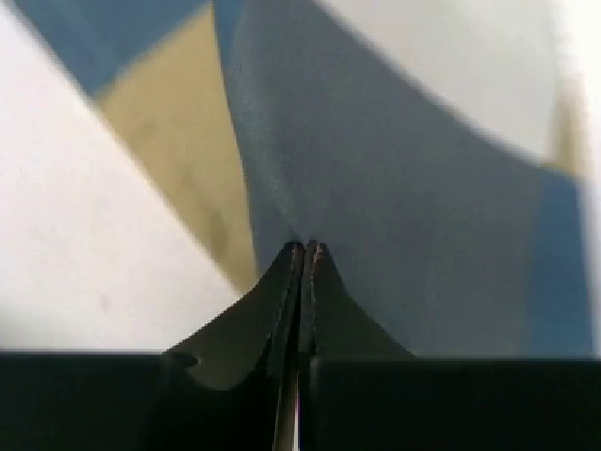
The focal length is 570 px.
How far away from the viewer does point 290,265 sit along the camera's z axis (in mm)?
126

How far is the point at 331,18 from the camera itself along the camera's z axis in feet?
0.79

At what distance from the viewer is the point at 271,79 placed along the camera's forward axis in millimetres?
250

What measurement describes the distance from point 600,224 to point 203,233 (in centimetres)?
17.7

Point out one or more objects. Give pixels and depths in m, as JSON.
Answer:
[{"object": "fabric", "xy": [403, 143], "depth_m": 0.245}]

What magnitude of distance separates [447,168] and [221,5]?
0.399 ft

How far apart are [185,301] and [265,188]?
0.223 feet

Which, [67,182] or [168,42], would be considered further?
[67,182]

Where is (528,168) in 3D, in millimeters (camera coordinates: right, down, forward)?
(98, -25, 238)

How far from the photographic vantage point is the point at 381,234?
0.25m

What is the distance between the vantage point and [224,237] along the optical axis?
267 mm

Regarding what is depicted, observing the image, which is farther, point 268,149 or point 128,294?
point 128,294

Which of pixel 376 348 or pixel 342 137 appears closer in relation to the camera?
pixel 376 348

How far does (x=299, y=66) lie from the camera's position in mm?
246

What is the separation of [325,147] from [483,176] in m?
0.07

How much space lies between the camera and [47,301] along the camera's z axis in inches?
11.38

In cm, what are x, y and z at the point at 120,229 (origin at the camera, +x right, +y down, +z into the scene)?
(-8.5, 0.1, 27.6)

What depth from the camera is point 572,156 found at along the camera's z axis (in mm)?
234
